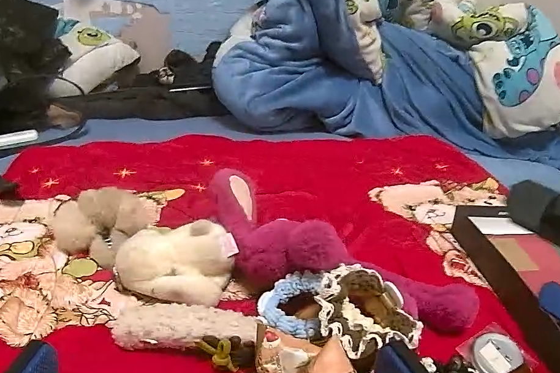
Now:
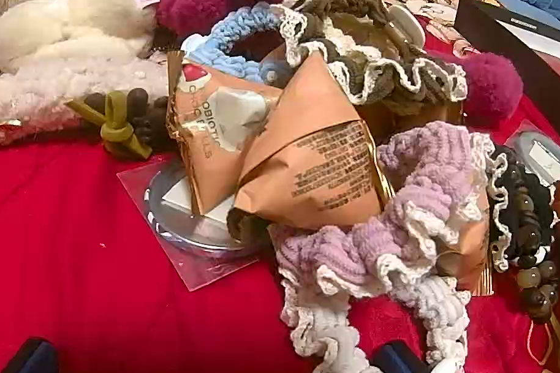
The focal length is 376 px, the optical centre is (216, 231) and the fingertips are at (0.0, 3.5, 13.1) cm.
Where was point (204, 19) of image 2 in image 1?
[270, 274]
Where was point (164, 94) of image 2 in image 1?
[250, 340]
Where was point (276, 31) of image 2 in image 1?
[314, 294]
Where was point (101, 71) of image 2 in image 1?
[212, 320]
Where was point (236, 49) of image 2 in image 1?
[290, 304]
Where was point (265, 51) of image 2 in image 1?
[307, 305]
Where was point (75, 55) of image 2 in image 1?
[184, 292]
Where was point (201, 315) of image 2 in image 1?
out of view
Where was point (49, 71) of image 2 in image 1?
[178, 313]
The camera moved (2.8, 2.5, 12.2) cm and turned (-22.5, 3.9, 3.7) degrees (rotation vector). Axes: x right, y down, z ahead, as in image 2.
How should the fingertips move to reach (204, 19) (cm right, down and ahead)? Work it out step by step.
Match in image 1: (270, 274)
Lens distortion: too large to triangulate
Depth ≈ 17.5 cm
Right of the camera ≈ -0.6 cm
Down from the camera ≈ -11.2 cm
Offset = (right, down, depth) - fingertips = (-0.6, -11.2, 17.5) - (0.0, 3.5, 13.1) = (-0.6, -14.7, 4.4) cm
Is that point where the fingertips would close? no
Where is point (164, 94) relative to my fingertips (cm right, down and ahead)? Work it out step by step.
Match in image 1: (250, 340)
Lens distortion: too large to triangulate
Depth ≈ 13.8 cm
Right of the camera ≈ -2.0 cm
Down from the camera ≈ -5.3 cm
Offset = (right, down, depth) - fingertips = (-2.0, -5.3, 13.8) - (0.0, 3.5, 13.1) = (-2.0, -8.8, 0.7) cm
Is that point where the fingertips would close? no
